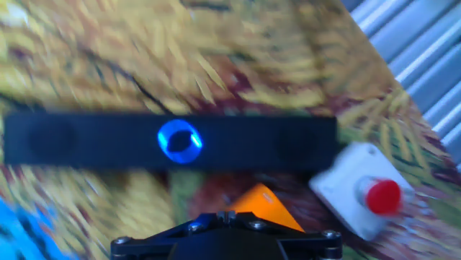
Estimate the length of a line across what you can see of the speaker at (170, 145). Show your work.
True size ≈ 5.1 cm
Edges: (170, 168), (171, 115)
Size in pixels = √((171 − 170)² + (168 − 115)²) = 53 px
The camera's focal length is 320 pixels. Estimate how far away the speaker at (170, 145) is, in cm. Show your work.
Distance = focal length × true size ÷ size in pixels = 320 × 5.1 ÷ 53 = 30.8 cm
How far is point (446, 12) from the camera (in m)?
0.399
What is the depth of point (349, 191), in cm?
31.8
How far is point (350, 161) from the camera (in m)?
0.317
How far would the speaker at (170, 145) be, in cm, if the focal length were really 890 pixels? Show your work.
Distance = focal length × true size ÷ size in pixels = 890 × 5.1 ÷ 53 = 85.6 cm
